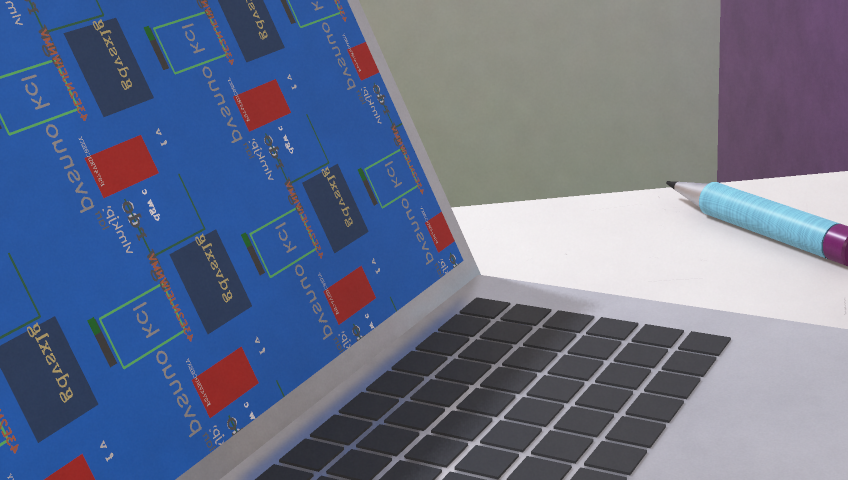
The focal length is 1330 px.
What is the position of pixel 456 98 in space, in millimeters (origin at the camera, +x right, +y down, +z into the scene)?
(76, -331, 3117)

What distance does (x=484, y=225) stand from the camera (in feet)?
2.273

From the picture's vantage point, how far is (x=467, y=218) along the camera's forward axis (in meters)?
0.705

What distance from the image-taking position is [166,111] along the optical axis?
1.539ft

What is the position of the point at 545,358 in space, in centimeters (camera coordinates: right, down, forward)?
(4.7, 4.5, 51.2)

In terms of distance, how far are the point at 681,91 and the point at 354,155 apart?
2.443 m

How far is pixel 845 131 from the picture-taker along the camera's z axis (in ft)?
5.805

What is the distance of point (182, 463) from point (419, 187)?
192 millimetres

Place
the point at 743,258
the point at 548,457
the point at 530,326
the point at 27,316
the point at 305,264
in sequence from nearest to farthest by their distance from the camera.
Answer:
the point at 27,316 < the point at 548,457 < the point at 305,264 < the point at 530,326 < the point at 743,258

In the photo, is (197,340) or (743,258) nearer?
(197,340)

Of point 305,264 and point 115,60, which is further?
point 305,264

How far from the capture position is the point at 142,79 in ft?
1.523

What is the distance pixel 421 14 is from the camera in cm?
307.8

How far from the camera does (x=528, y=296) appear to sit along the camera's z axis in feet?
1.875

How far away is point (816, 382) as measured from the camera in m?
0.482

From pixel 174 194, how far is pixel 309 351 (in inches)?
3.12

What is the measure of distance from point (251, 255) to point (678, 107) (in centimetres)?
252.9

